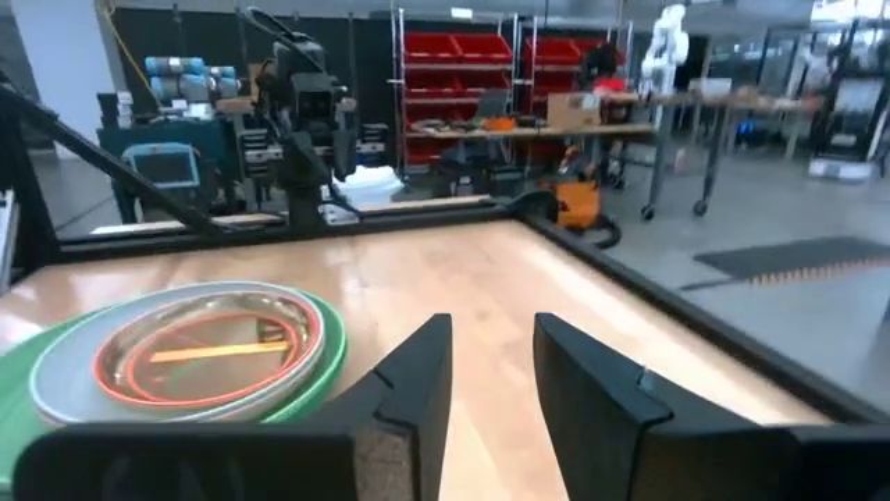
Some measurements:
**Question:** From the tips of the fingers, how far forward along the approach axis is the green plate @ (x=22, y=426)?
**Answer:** Still 0.086 m.

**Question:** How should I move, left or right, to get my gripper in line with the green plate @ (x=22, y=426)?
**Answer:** Looks like left.

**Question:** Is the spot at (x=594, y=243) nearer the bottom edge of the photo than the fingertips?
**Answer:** No.

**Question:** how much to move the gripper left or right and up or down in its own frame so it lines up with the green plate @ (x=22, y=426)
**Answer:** Move the gripper 0.227 m left and 0.107 m down.

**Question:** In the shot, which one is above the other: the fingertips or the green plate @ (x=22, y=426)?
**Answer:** The fingertips appear above the green plate @ (x=22, y=426) in the shot.

